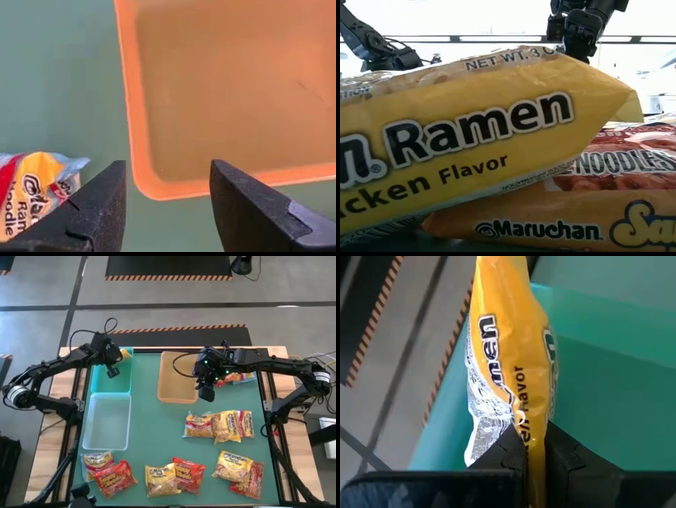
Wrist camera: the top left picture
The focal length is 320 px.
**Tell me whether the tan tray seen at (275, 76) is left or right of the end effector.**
right

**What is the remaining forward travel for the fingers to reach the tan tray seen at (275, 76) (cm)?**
19.1

